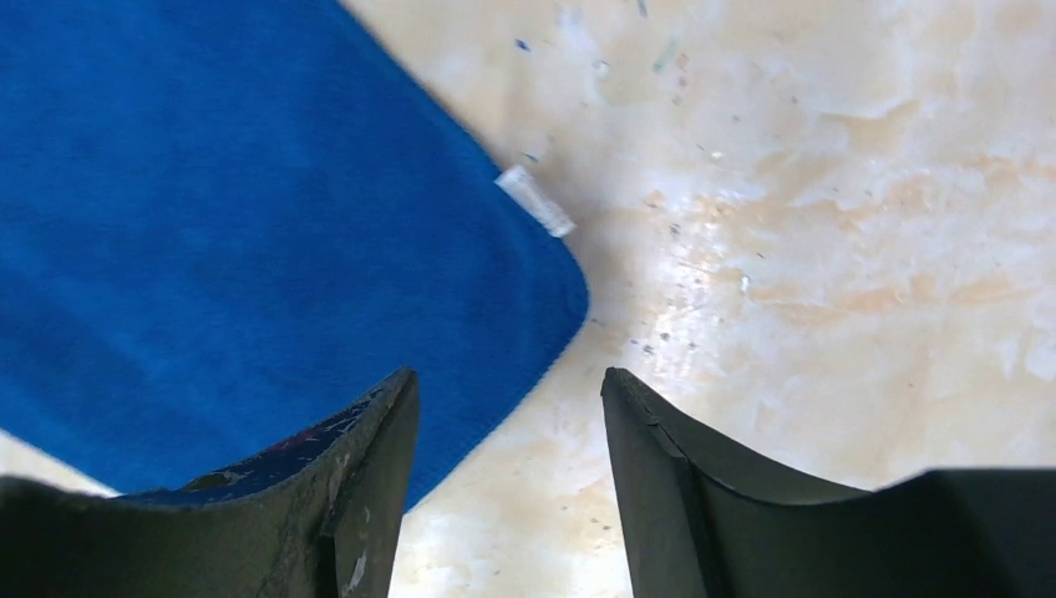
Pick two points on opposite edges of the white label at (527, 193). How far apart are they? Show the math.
Real size ≈ 2.9 cm
Edges: (505, 172), (567, 233)
Size in the image = sqrt((567 - 505)^2 + (233 - 172)^2) = 87 px
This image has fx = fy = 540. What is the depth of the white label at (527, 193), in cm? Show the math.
Depth = focal length * real size / size in the image = 540 * 2.9 / 87 = 18.0 cm
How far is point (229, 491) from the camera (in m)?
0.068
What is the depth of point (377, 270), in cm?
18.8
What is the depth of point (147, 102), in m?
0.180
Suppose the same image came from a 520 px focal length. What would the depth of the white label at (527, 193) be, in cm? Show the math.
Depth = focal length * real size / size in the image = 520 * 2.9 / 87 = 17.3 cm
